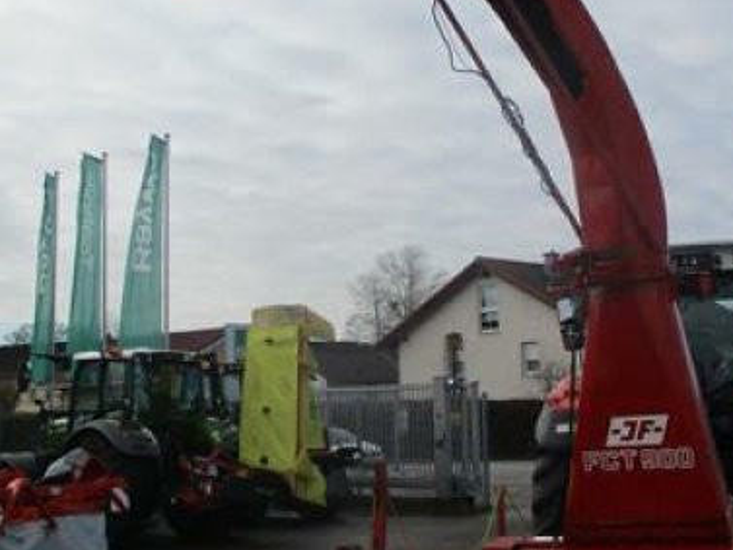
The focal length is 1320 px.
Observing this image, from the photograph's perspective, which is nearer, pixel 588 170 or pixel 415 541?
pixel 588 170

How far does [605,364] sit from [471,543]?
10.7 meters

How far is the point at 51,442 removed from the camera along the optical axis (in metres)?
17.8

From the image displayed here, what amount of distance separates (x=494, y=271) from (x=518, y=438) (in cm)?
863

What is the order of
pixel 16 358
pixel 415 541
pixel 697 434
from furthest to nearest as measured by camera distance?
pixel 16 358 → pixel 415 541 → pixel 697 434

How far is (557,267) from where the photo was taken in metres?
5.39

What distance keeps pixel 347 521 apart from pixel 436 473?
169 centimetres

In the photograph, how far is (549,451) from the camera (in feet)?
23.8

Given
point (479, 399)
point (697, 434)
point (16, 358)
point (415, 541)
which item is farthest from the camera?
point (16, 358)

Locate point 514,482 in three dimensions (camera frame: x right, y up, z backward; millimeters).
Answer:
(3135, -4408, -27759)

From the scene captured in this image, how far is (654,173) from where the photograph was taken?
17.4 ft

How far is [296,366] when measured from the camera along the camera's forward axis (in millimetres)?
16146

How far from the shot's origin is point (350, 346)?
71.5 meters

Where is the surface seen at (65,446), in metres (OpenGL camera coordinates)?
(-3.72, -2.12, -16.77)

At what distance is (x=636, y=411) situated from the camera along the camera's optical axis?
16.7 feet

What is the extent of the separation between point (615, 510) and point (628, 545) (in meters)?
0.14

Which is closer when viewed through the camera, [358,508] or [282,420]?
[282,420]

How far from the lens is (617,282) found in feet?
16.9

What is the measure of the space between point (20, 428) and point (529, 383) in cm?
1827

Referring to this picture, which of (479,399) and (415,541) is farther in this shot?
(479,399)

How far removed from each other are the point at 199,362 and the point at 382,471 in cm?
1326

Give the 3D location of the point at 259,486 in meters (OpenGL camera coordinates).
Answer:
(-1.30, -2.60, -16.36)

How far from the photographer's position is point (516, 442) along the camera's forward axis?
4272cm
